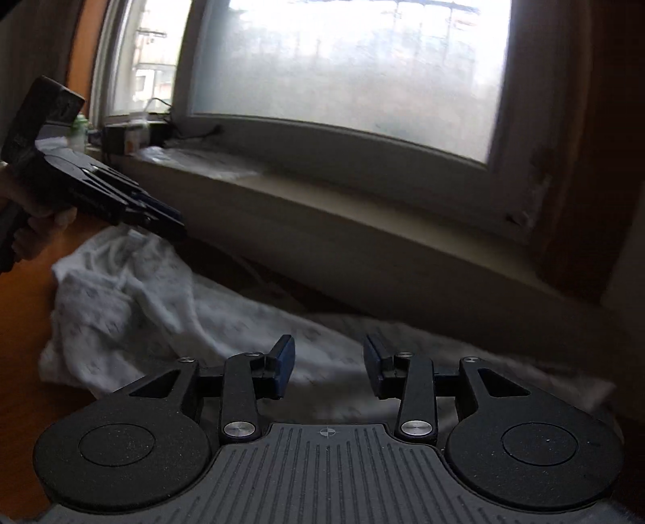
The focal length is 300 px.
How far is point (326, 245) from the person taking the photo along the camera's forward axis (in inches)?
13.55

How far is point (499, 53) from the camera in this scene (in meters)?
0.276

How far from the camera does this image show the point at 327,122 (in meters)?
0.436

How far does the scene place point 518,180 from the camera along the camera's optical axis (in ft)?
0.982

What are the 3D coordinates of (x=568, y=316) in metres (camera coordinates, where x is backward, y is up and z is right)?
(-0.222, -0.045, 0.232)

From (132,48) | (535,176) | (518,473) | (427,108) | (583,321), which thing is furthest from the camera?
(132,48)

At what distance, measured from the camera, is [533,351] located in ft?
0.811

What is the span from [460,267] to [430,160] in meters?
0.159

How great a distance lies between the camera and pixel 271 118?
453 millimetres

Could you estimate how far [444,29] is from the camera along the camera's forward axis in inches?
11.94

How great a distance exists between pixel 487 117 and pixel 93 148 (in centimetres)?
81.5

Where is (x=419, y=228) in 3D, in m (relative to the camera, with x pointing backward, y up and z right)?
(-0.321, 0.045, 0.101)

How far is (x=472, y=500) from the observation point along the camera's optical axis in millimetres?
35

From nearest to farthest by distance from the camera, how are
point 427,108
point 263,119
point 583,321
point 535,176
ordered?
point 583,321
point 535,176
point 427,108
point 263,119

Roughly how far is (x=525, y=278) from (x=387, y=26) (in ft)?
1.310

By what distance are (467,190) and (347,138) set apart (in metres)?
0.183

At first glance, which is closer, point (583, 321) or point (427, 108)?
point (583, 321)

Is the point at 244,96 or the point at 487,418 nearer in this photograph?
the point at 487,418

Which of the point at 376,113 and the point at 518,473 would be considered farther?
the point at 376,113

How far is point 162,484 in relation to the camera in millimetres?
37

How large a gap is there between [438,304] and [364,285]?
84mm

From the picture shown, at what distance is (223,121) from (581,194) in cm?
55.0

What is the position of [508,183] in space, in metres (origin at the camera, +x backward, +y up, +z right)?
(-0.308, 0.104, 0.217)
